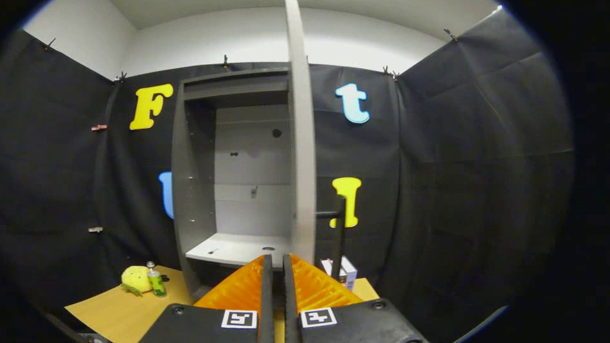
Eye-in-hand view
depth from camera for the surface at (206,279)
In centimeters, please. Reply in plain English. It's roughly 62.3 cm from the lens.
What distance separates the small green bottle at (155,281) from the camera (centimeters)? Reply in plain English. 53.4 cm from the camera.
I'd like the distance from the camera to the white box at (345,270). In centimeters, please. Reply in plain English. I'd estimate 60.1 cm.
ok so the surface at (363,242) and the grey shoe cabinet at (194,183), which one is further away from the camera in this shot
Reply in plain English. I think the surface at (363,242).
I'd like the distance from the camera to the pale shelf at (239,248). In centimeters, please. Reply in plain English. Approximately 63.3 cm.
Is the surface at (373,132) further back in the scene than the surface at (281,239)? yes
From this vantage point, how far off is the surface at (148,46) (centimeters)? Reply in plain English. It's about 87.1 cm away.
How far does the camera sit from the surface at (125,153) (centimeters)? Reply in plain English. Roughly 80.3 cm.
